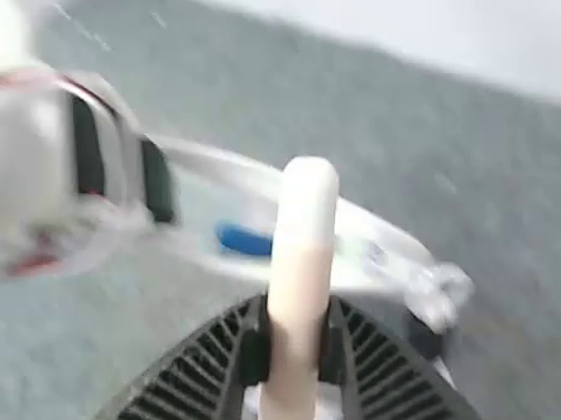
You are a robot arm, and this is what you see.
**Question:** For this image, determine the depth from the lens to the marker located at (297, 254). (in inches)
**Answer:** 4.8 in

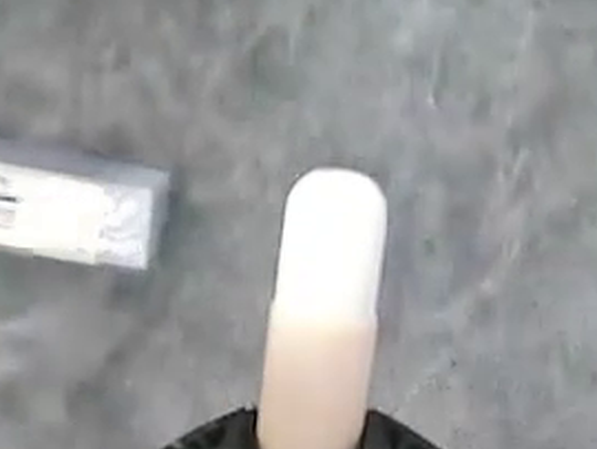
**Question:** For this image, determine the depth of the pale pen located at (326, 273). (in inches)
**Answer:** 5.1 in

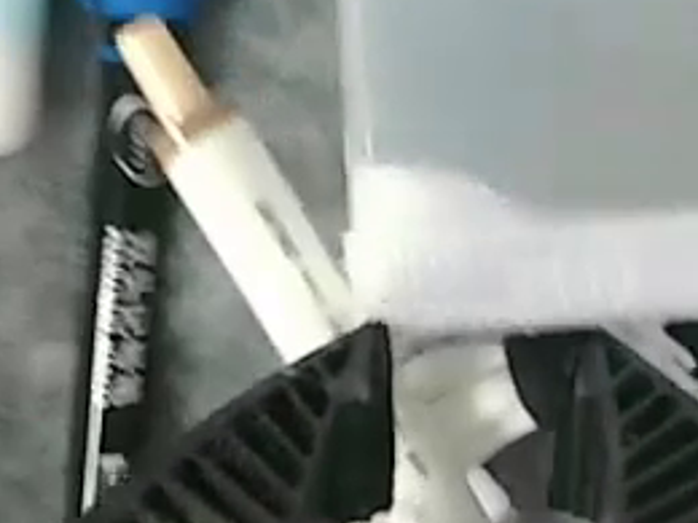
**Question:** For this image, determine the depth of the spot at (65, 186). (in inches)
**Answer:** 7.0 in

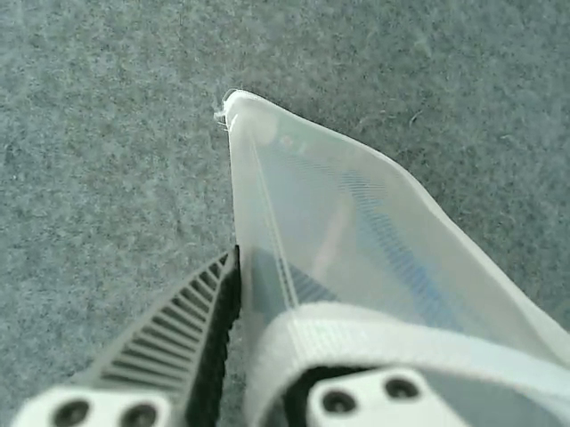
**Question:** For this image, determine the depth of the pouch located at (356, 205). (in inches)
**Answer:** 10.0 in

